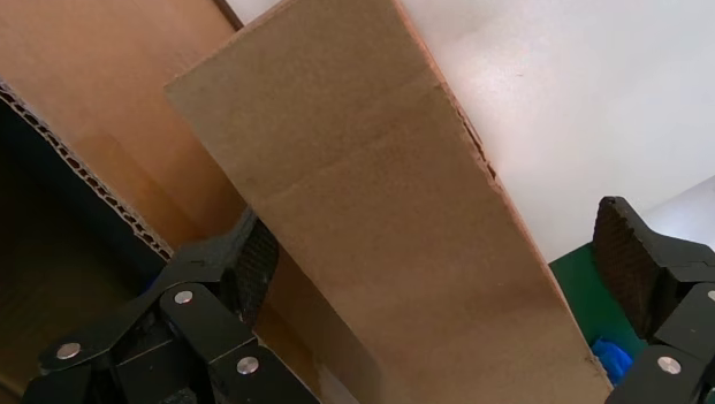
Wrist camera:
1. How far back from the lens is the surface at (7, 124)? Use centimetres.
40.3 centimetres from the camera.
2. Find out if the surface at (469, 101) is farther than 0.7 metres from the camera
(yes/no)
No.
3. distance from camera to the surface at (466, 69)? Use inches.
Depth: 14.1 inches.
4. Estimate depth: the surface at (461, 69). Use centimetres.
35.8 centimetres, roughly.
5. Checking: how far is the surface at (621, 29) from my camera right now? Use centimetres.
It's roughly 34.4 centimetres from the lens.
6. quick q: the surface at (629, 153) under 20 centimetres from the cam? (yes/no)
No.
